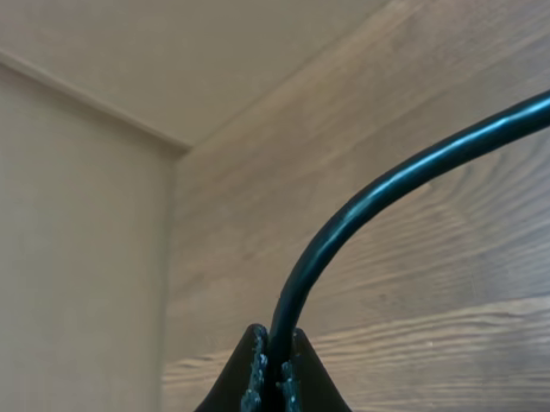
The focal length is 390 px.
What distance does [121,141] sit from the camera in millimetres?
732

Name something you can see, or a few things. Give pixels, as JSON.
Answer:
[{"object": "single black cord", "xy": [399, 172]}]

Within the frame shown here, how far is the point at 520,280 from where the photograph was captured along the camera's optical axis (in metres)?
0.289

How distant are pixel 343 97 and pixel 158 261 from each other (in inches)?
16.72

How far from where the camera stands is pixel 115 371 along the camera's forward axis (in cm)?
56.0

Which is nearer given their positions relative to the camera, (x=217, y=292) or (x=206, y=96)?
(x=217, y=292)

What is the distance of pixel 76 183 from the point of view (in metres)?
0.640

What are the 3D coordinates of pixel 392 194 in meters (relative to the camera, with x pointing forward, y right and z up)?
(0.080, 0.024, 0.002)

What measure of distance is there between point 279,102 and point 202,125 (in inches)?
6.95

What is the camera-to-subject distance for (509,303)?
0.290m

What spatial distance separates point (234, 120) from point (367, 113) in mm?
282

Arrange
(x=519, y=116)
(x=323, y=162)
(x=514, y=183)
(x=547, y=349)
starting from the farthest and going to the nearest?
(x=323, y=162), (x=514, y=183), (x=547, y=349), (x=519, y=116)

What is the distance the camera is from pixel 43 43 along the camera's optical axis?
544mm

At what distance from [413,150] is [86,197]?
52.0 centimetres

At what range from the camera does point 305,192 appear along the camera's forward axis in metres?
0.487

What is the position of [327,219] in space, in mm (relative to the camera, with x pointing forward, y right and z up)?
(449, 61, -15)

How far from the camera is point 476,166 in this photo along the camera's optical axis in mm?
338

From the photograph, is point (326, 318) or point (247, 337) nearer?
point (247, 337)
